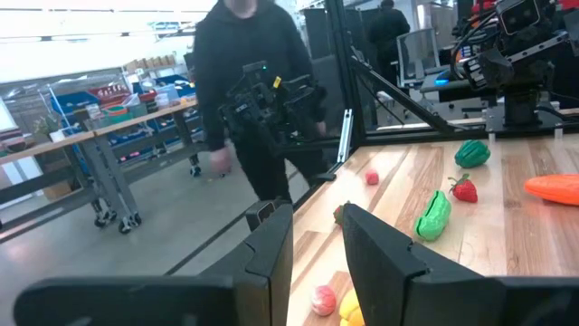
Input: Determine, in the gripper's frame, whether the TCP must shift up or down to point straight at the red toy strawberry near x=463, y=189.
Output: Down
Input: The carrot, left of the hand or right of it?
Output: Right
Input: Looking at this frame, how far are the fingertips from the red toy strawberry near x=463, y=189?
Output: 41.4 cm
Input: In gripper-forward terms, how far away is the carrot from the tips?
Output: 24.7 cm
